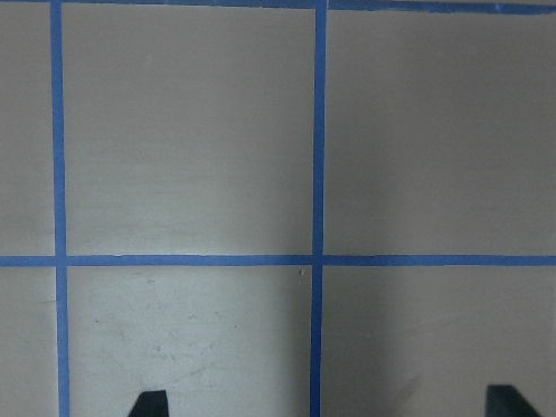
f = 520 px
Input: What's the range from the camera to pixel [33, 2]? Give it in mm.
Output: 470
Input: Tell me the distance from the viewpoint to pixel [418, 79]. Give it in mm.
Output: 490
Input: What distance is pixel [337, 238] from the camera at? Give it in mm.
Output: 496
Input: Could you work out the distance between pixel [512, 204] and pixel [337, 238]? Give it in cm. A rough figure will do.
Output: 17
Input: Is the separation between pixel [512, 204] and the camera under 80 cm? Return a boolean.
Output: true
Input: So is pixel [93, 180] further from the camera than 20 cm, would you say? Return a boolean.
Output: true
